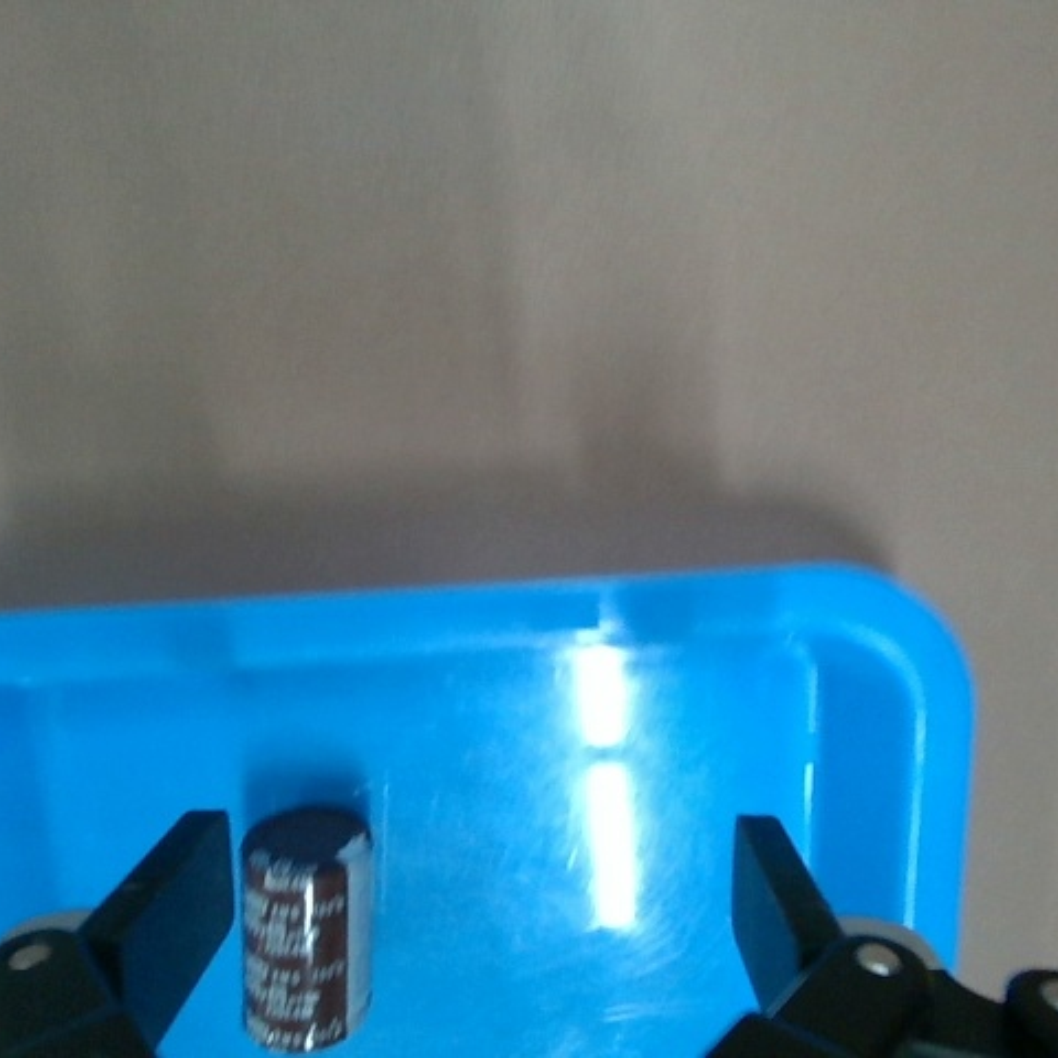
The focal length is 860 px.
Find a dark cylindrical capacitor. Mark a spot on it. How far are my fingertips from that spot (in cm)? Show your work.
Where the fingertips would meet: pixel (482, 861), depth ≈ 16.4 cm
Dark cylindrical capacitor: pixel (305, 858), depth ≈ 18.7 cm
Ahead = object depth − fingertip depth = 18.7 − 16.4 = 2.3 cm
Right of the fingertips ≈ -4.0 cm
Down from the fingertips ≈ 0.8 cm
Straight-line distance = √(ahead² + right² + down²) = √(2.3² + (-4.0)² + 0.8²) = 4.7 cm
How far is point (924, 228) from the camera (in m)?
0.191
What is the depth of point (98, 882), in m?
0.210
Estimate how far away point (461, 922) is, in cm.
22.0
